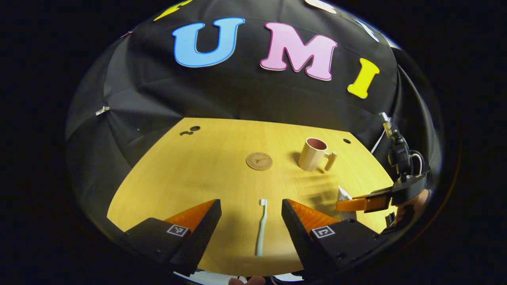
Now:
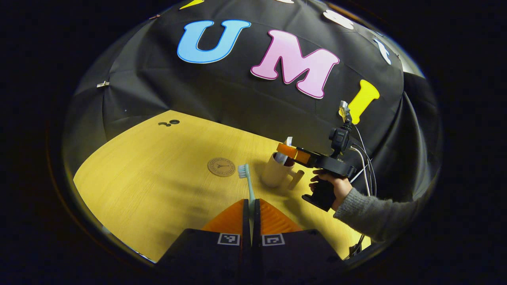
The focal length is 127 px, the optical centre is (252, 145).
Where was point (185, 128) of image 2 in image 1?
[209, 131]
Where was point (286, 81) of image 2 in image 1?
[296, 69]
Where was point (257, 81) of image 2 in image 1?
[268, 73]
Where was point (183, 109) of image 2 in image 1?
[199, 114]
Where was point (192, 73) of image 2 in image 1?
[199, 77]
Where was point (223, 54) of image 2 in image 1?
[227, 52]
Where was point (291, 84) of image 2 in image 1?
[301, 71]
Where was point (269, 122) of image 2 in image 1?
[287, 110]
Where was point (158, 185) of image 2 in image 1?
[208, 193]
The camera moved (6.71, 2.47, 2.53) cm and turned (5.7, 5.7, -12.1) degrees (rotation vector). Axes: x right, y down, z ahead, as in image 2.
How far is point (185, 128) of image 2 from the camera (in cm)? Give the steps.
In image 1: (209, 131)
Lens distortion: too large to triangulate
Depth by eye ≈ 52.9 cm
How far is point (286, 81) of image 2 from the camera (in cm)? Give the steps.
In image 1: (296, 69)
Lens distortion: too large to triangulate
Depth by eye ≈ 48.5 cm
